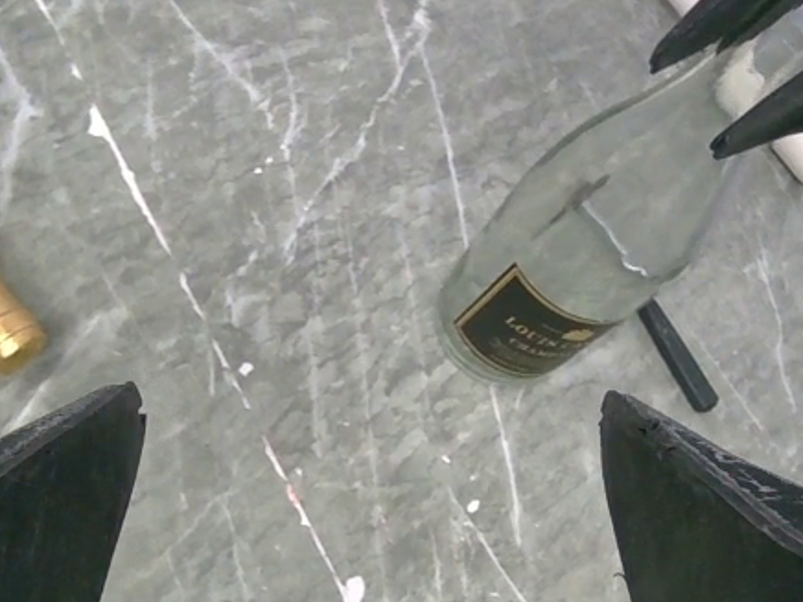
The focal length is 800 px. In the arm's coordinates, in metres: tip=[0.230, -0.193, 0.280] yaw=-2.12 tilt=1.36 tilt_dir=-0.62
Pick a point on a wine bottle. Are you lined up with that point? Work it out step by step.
Wine bottle: at (590, 236)
Spot straight below the gripper: (208, 583)
Error right in the image ≈ 0.119 m
Error up in the image ≈ 0.120 m
Image right, in the arm's axes = (cos(yaw), sin(yaw)) = (cos(-2.12), sin(-2.12)) = (-0.522, -0.853)
Image up, in the arm's axes = (-sin(yaw), cos(yaw)) = (0.853, -0.522)
Move = error right · image right + error up · image up = 0.119 · (-0.522, -0.853) + 0.120 · (0.853, -0.522) = (0.040, -0.164) m
Goal = tip + move = (0.230, -0.193) + (0.040, -0.164) = (0.270, -0.357) m
Distance to move = √(0.040² + (-0.164)²) = 0.169 m
Lined up (within 0.02 m)? 0.169 ≥ 0.02, so no
